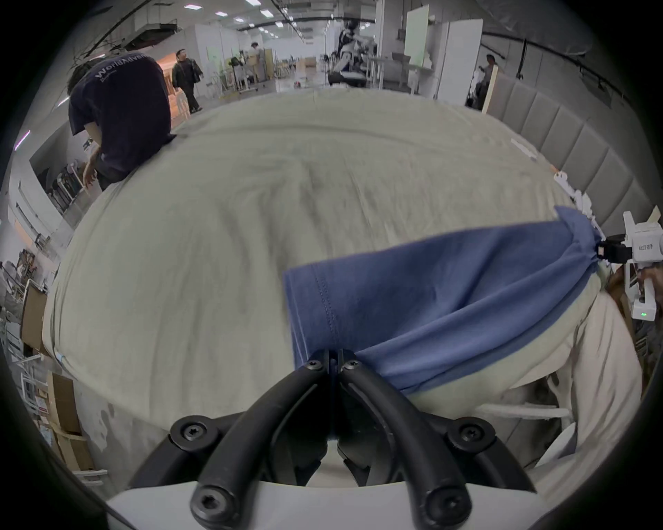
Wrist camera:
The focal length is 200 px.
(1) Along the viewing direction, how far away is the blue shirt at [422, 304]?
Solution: approximately 0.13 meters
